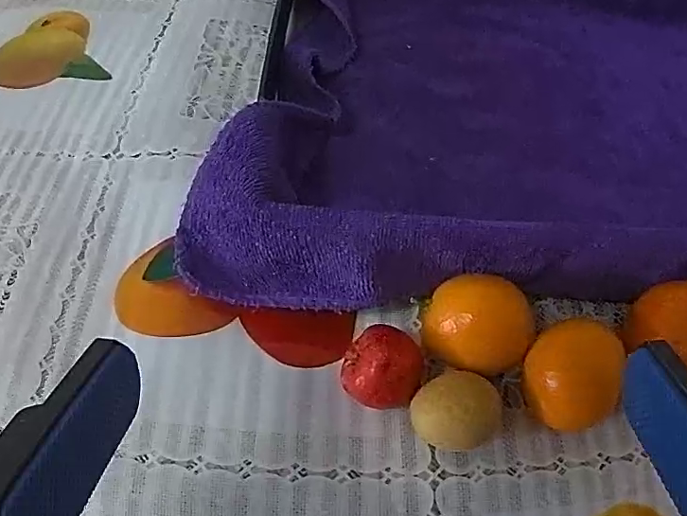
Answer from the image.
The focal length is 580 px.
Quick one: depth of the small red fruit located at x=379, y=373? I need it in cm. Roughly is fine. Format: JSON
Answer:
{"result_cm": 16}
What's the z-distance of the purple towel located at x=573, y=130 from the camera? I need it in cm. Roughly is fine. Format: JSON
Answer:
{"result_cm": 26}
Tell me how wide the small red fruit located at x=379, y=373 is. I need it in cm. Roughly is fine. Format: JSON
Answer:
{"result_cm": 2}
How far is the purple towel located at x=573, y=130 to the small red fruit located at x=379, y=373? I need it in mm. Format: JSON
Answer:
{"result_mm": 155}
